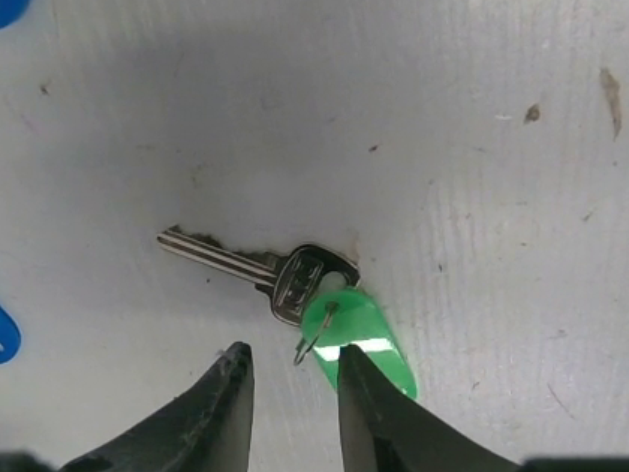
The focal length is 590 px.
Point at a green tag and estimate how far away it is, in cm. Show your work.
Pixel: (345, 316)
Edge pixels: (301, 332), (398, 345)
Size in pixels = √((398 - 301)² + (345 - 332)²) = 98 px
Actual size ≈ 2.6 cm
Distance from the camera = focal length × actual size / size in pixels = 590 × 2.6 / 98 = 15.7 cm
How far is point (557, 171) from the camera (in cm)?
13.4
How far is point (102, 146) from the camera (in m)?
0.14
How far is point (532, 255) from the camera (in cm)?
14.5
